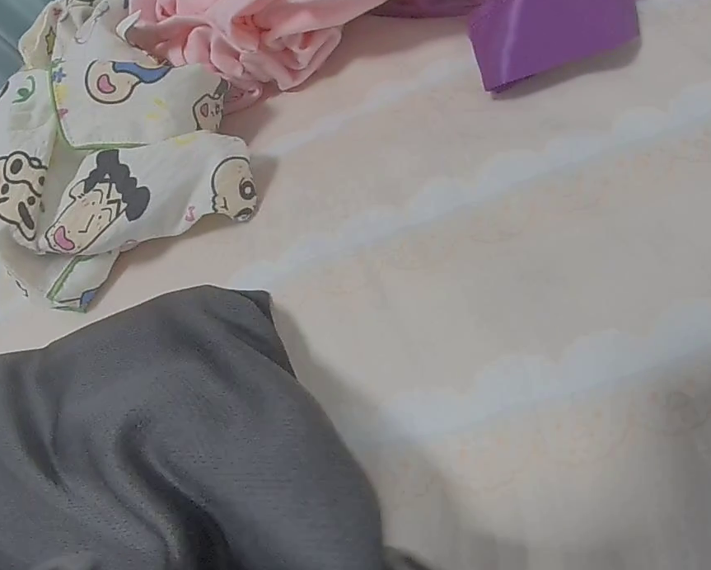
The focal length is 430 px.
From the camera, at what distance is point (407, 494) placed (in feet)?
0.387

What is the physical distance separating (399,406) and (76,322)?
0.641ft

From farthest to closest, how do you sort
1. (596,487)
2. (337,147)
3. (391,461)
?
1. (337,147)
2. (391,461)
3. (596,487)

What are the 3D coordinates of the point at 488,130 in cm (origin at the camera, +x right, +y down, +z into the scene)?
(5.7, -6.3, 17.8)

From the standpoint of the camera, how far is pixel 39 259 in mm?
183

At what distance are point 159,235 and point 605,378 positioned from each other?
0.195 meters

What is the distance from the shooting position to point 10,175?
0.167 m

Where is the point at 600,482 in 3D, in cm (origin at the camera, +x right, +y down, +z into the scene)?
(6.8, 4.8, 10.5)

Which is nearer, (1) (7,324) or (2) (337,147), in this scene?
(2) (337,147)

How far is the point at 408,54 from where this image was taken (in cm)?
22.4

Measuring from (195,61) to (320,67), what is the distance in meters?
0.074

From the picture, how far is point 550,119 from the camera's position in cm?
17.2

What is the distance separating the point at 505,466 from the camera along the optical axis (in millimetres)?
115

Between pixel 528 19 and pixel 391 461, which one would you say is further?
pixel 528 19

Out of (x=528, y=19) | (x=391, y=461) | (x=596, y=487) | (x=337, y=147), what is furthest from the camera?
(x=337, y=147)

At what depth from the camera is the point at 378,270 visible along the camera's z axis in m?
0.162

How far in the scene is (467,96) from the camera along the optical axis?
0.192 m

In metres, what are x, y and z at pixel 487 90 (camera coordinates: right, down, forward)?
(0.059, -0.082, 0.183)

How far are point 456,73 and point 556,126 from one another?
0.195 feet

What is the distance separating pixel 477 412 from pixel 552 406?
2.1 centimetres

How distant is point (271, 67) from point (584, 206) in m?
0.174

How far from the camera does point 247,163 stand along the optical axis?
0.640ft

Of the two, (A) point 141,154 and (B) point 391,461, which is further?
(A) point 141,154
